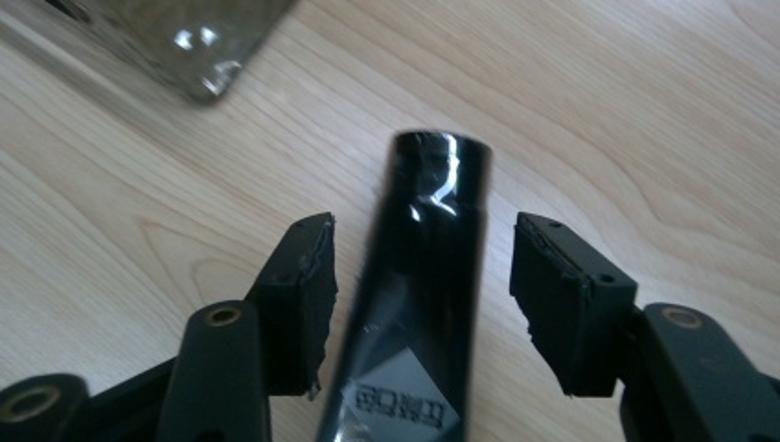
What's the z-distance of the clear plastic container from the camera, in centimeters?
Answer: 15.0 cm
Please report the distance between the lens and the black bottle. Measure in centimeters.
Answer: 11.6 cm
